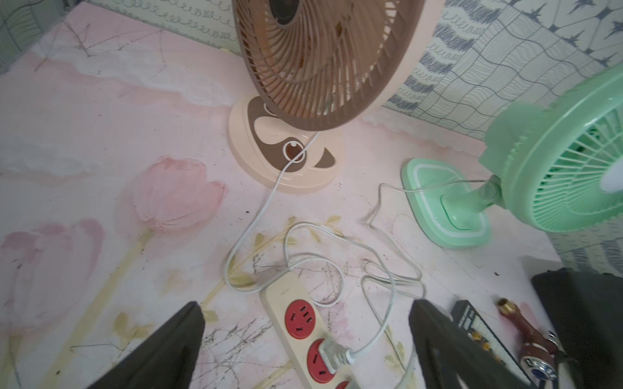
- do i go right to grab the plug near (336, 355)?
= yes
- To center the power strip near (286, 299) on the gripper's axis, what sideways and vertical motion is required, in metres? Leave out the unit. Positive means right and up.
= [-0.024, -0.134]
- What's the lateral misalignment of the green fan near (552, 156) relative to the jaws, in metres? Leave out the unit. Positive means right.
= +0.278
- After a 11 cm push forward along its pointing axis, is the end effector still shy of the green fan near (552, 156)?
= yes
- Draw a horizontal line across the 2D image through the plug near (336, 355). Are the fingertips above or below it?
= above
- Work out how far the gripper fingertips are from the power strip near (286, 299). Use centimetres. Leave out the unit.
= 17.6
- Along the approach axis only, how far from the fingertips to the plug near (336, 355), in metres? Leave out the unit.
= 0.062
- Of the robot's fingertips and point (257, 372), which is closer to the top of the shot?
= the robot's fingertips
